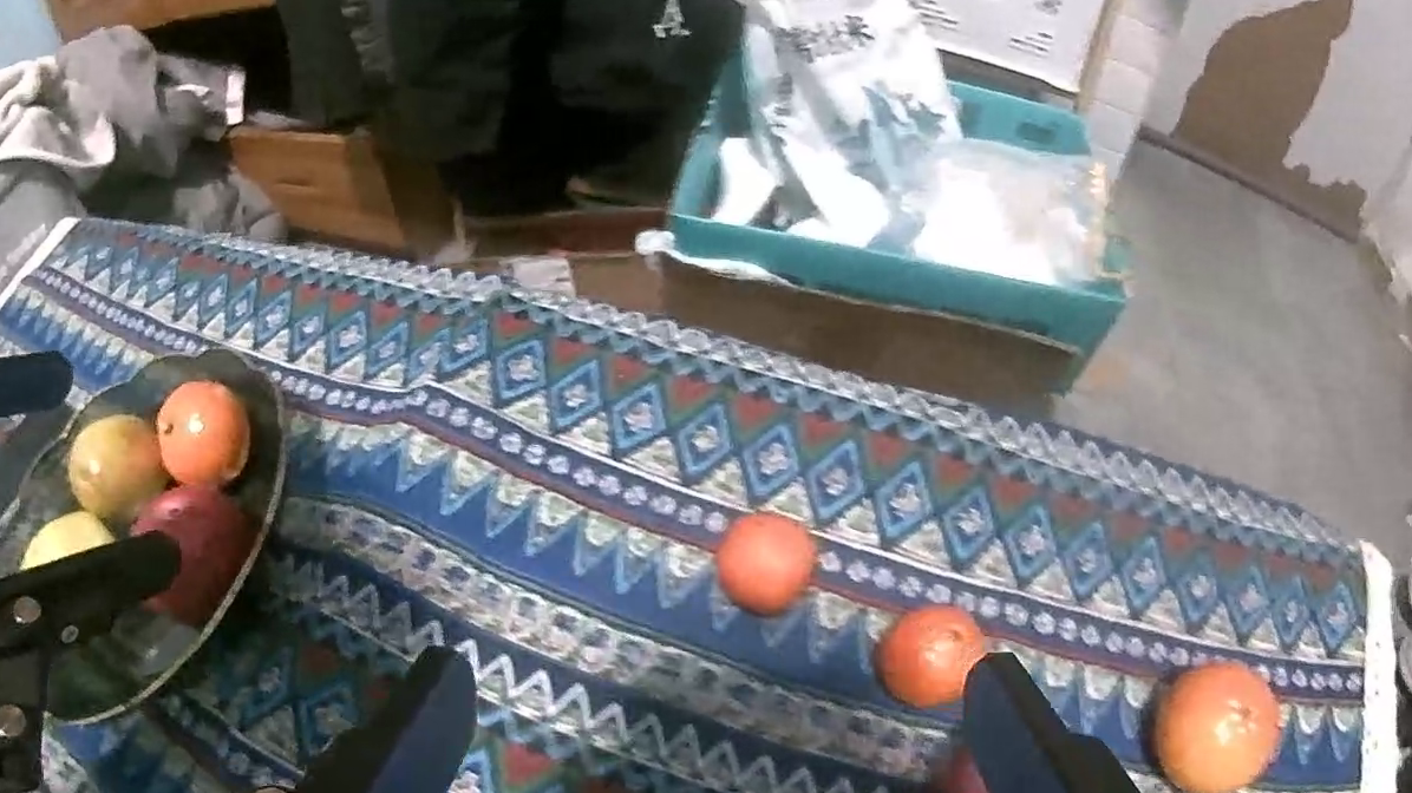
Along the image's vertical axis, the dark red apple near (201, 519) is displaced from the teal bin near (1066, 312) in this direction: down.
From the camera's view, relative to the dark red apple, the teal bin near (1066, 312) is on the right.
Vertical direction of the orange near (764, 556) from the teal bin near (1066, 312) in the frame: down
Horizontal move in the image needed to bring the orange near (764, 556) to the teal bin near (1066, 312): right.
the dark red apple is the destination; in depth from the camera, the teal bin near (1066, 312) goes closer
